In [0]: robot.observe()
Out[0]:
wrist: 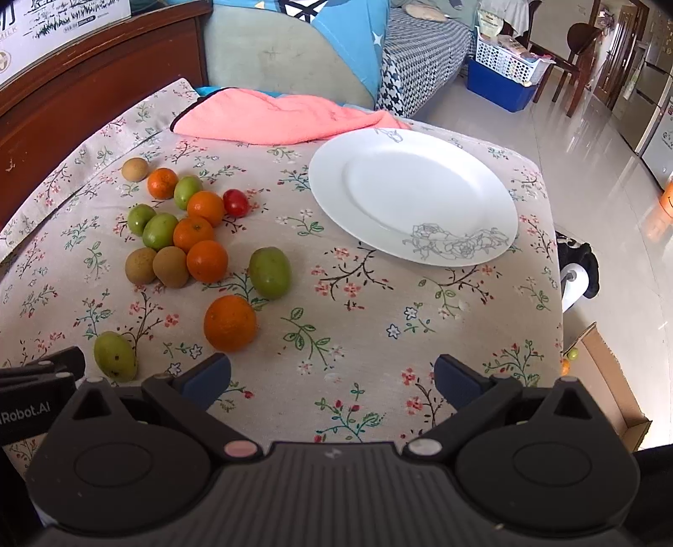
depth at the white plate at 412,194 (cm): 27.9
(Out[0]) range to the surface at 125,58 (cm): 28.3
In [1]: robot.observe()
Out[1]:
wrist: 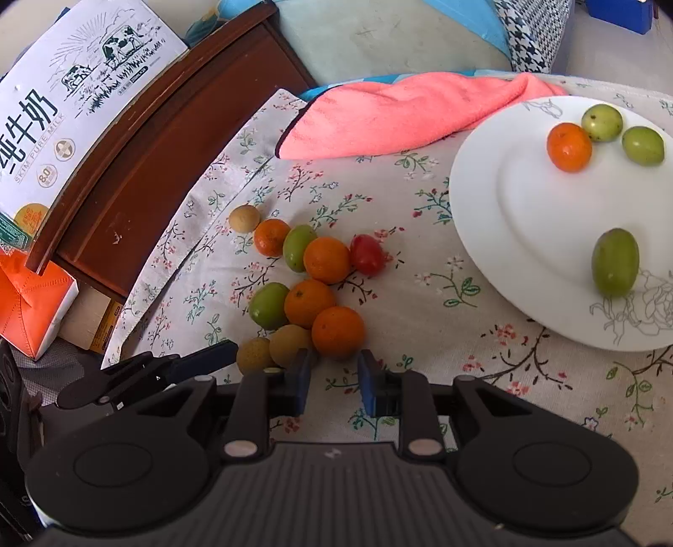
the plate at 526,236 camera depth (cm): 15.2
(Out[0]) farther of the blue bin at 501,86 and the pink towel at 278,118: blue bin
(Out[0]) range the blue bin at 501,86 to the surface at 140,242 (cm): 178.4
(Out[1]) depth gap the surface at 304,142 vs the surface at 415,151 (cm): 5.3
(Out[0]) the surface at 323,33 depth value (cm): 33.8
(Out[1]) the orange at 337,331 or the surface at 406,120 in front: orange at 337,331
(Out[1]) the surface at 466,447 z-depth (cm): 5.4
